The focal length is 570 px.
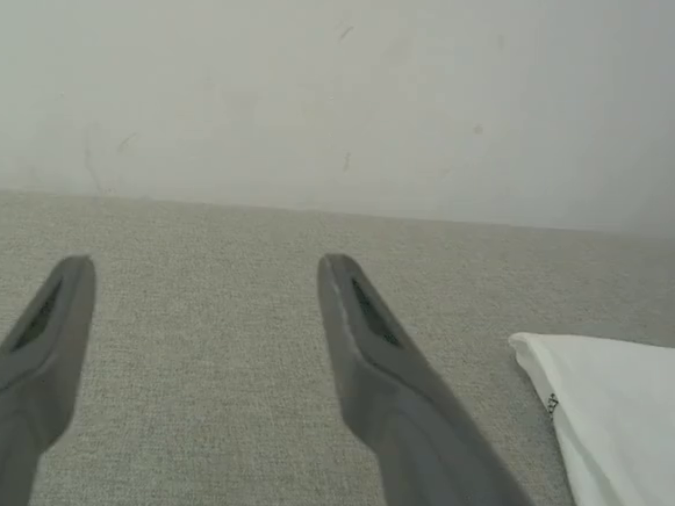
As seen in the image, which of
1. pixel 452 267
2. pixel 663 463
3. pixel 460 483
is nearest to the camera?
pixel 460 483

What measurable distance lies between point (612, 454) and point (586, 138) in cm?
43.5

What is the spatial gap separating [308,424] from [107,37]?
39.8cm

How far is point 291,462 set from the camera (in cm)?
24.0

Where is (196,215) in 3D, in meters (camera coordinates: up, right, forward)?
(0.027, -0.104, 0.415)

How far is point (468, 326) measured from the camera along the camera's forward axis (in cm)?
35.0

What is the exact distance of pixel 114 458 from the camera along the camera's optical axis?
222 millimetres

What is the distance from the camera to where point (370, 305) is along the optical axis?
93 millimetres

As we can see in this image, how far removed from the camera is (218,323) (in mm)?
306

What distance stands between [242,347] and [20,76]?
0.376 metres

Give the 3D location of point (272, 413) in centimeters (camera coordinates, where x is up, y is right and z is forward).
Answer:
(-7.1, -3.0, 25.9)

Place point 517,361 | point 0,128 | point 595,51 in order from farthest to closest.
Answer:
point 595,51
point 0,128
point 517,361

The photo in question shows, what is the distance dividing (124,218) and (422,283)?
20.9 centimetres

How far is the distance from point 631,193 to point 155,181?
20.64 inches

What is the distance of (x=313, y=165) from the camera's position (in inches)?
23.44

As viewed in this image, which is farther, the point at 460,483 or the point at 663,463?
the point at 663,463

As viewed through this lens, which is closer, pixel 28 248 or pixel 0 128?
pixel 28 248

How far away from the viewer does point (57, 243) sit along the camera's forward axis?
348 mm

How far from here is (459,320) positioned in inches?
13.86

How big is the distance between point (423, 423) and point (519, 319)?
1.018 feet

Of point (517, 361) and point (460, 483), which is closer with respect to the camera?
point (460, 483)

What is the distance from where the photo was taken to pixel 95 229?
372 millimetres

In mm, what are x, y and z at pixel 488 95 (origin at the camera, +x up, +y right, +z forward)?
(156, 147, 589)
